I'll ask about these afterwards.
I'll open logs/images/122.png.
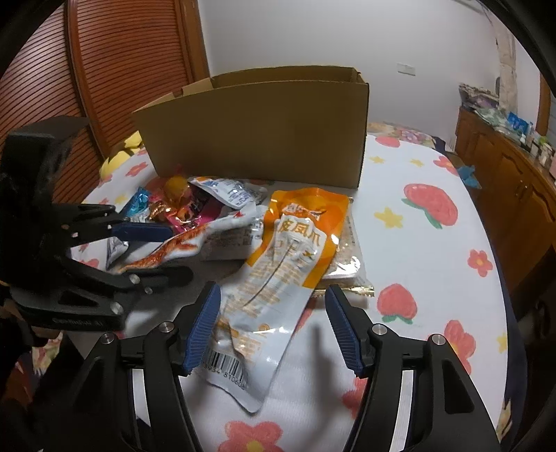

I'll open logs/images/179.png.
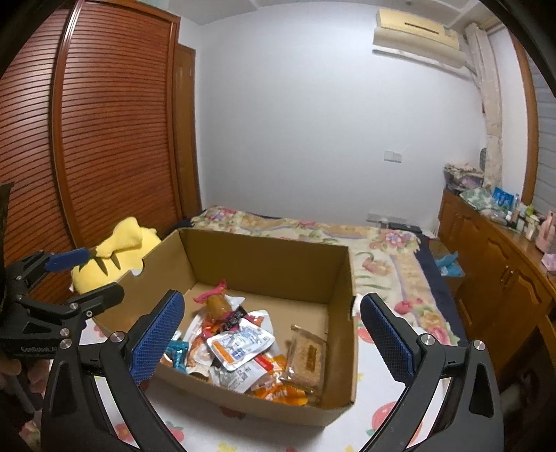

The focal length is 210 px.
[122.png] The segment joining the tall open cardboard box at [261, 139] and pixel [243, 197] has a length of 7cm.
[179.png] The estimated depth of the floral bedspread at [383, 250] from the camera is 104cm.
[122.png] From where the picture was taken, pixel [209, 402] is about 10cm away.
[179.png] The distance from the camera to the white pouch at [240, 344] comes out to 26cm.
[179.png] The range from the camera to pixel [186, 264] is 39cm.
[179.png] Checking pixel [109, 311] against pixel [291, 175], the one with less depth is pixel [109, 311].
